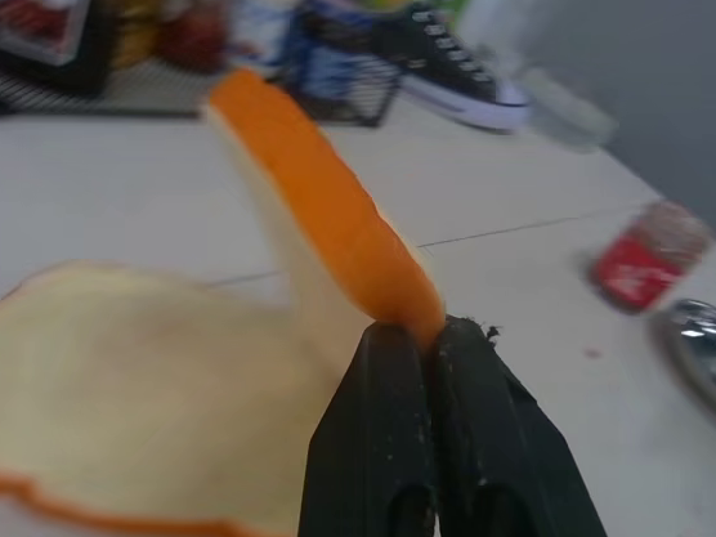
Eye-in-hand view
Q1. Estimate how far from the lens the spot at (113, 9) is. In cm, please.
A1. It's roughly 29.9 cm from the lens.

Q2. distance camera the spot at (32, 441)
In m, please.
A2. The camera is 0.165 m from the spot at (32, 441).

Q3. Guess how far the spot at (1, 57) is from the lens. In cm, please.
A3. 29.5 cm or so.

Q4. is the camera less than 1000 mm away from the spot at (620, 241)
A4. Yes

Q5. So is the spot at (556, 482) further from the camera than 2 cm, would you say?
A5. Yes

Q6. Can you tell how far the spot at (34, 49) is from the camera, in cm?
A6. Approximately 29.1 cm.

